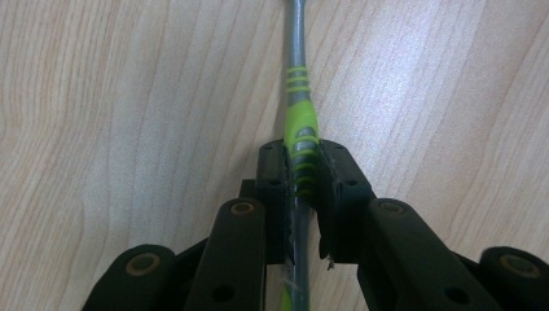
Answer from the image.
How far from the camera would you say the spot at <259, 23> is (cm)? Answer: Looks like 10.4cm.
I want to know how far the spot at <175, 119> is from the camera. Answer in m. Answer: I'd estimate 0.108m.
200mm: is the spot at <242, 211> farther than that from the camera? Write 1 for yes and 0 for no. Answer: 0
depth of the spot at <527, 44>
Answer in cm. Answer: Around 10.4cm.
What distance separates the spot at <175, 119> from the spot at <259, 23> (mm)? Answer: Close to 48mm.
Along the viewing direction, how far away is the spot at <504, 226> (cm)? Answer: The spot at <504, 226> sits about 11.2cm away.
